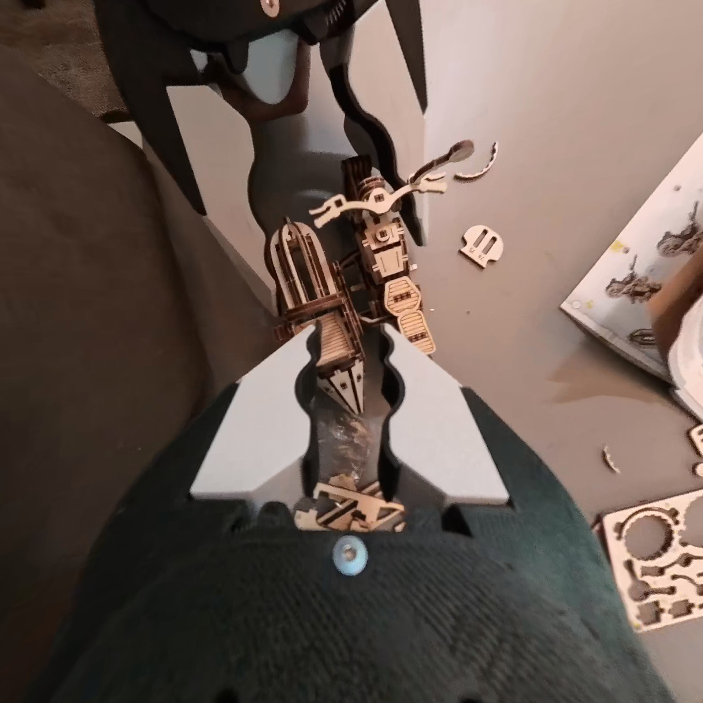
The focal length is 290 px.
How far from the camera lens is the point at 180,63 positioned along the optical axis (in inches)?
3.83

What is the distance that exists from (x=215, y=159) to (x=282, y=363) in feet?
0.276

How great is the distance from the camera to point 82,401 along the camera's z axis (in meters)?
0.116

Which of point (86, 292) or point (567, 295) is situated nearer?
point (86, 292)

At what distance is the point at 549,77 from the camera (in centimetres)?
18.7

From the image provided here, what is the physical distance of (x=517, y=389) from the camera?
7.83 inches

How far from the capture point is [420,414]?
8.3 cm

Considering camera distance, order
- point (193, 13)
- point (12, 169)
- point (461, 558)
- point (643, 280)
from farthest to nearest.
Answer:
point (643, 280), point (12, 169), point (193, 13), point (461, 558)

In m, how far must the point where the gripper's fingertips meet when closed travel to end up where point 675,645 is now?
0.323

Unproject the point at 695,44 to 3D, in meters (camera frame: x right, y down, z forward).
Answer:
(0.216, -0.192, 0.185)

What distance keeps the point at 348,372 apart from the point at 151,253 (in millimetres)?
128

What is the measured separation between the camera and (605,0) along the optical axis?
18.4 cm

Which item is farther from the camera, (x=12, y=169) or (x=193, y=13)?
(x=12, y=169)

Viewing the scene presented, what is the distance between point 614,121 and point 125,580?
31.0 centimetres

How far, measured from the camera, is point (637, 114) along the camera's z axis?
188 mm

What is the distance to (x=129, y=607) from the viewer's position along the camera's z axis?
0.146ft

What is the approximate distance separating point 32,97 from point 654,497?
0.420 m

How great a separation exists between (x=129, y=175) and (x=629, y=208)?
0.309 meters

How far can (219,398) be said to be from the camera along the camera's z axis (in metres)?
0.088

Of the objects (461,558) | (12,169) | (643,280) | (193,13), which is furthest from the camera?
(643,280)

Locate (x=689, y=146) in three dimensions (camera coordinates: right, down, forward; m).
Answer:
(0.216, -0.131, 0.189)

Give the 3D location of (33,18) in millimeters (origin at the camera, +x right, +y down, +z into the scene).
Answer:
(-919, -962, 852)

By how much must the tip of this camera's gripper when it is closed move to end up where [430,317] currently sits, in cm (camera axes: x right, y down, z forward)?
(5.3, -0.8, 4.4)

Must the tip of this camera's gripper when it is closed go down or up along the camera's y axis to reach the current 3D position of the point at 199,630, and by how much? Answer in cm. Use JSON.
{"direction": "down", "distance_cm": 5.4}

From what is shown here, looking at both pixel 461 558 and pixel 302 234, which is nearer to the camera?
pixel 461 558

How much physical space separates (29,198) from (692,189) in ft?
1.173

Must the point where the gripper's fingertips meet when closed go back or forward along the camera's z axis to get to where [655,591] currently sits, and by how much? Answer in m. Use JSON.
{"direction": "forward", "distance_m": 0.052}
